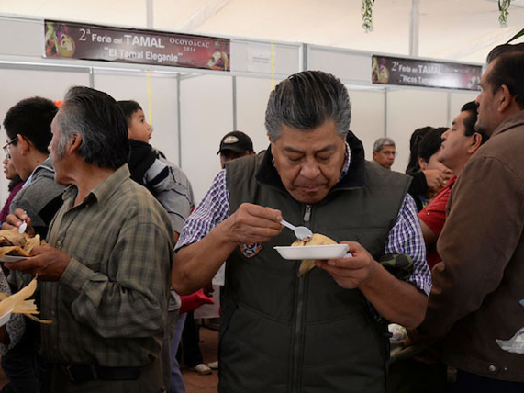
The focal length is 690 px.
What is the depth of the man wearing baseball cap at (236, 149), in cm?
551.6
